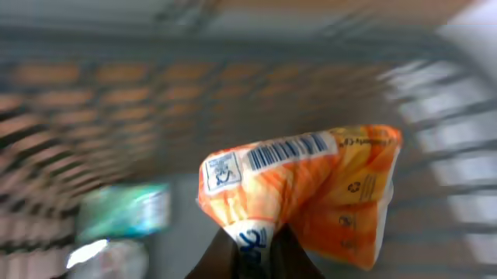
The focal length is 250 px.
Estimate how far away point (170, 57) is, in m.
0.154
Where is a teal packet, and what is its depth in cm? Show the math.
Location: (125, 210)
Opposite edges: (119, 185), (125, 237)
Span in the image = √((125 - 119)² + (237 - 185)²) = 52 px
True span ≈ 6.3 cm
Distance = focal length × true span / span in the image = 250 × 6.3 / 52 = 30.3 cm
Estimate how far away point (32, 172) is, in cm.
20.8
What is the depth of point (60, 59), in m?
0.134
